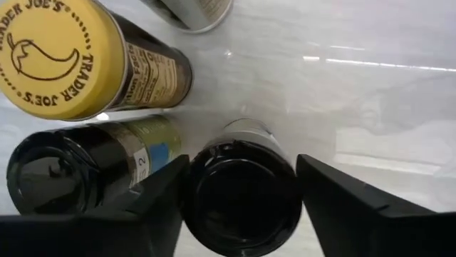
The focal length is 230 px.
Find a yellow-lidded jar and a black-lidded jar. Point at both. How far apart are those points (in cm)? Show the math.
Yellow-lidded jar: pixel (72, 71), depth ≈ 8.3 cm
Black-lidded jar: pixel (243, 200), depth ≈ 8.1 cm
Gap in the image plane ≈ 7.6 cm
Depth gap = 8.3 - 8.1 = 0.2 cm
Total distance = √(gap in the image plane² + depth gap²) = √(7.6² + 0.2²) = 7.6 cm
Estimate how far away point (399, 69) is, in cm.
16.3
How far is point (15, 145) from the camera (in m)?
0.226
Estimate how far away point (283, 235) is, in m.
0.083
